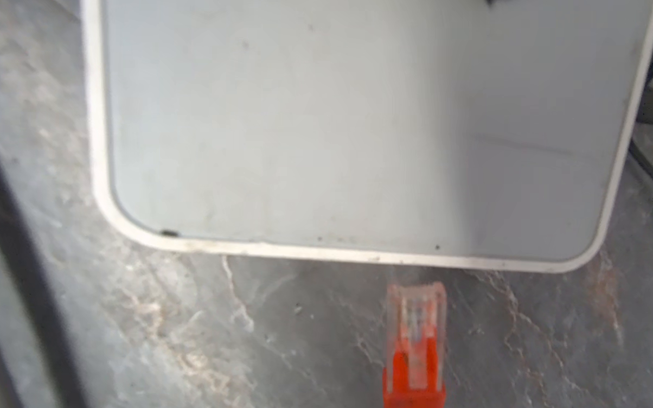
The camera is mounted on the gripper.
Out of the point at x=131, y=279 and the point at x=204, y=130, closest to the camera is the point at x=204, y=130.
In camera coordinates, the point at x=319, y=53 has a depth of seventy millimetres.
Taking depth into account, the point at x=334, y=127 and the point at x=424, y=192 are twenty-one millimetres apart.
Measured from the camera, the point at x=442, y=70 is seventy millimetres away.
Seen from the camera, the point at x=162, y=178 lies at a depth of seventy-four millimetres.
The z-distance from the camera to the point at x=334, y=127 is seventy-three millimetres.
